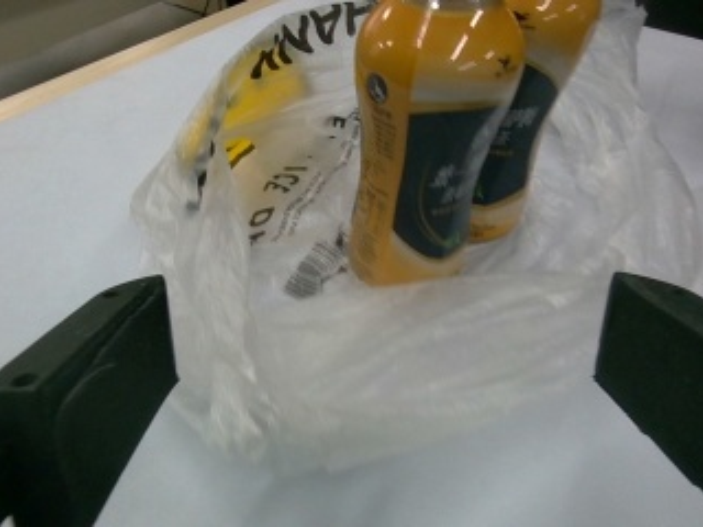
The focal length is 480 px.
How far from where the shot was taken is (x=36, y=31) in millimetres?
1305

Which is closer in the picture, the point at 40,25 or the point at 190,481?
the point at 190,481

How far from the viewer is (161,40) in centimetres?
45.3

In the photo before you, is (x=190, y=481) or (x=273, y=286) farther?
(x=273, y=286)

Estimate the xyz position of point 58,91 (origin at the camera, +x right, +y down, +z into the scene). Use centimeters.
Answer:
(-24.2, -14.2, 38.4)

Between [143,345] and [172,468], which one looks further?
[172,468]

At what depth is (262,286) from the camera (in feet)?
0.783

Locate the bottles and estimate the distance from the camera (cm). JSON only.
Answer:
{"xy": [433, 141], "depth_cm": 17.5}

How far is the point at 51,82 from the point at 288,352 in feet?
1.193

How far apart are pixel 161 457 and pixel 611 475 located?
18.7 cm

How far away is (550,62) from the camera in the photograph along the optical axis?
0.197 meters

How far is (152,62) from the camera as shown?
405 mm

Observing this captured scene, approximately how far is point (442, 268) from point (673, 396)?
0.500 feet

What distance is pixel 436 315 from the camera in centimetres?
22.8

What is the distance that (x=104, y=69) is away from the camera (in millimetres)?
407

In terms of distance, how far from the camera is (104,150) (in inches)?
12.78

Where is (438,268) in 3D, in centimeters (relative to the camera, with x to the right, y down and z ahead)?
(4.1, 0.3, 22.7)

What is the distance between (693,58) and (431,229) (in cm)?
39.7

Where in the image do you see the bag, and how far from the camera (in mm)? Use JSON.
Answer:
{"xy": [367, 363], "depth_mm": 214}
